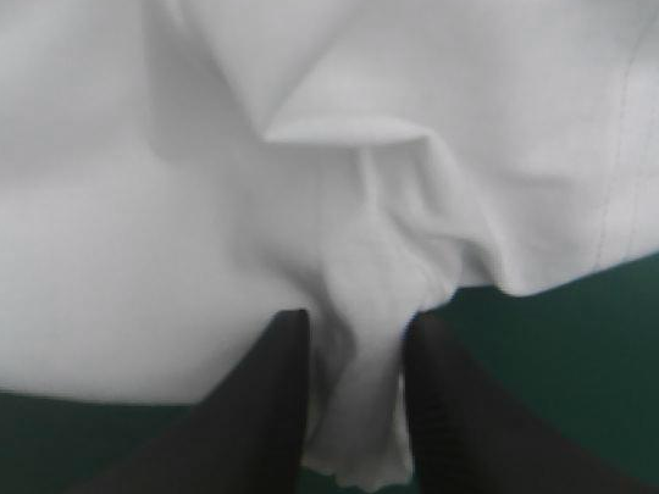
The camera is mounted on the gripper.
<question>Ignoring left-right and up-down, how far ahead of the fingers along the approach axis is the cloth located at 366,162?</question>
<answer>Roughly 1.3 cm ahead of the tips.</answer>
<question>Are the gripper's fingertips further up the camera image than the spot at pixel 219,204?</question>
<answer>No.</answer>
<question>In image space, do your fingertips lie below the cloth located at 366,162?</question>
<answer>Yes.</answer>
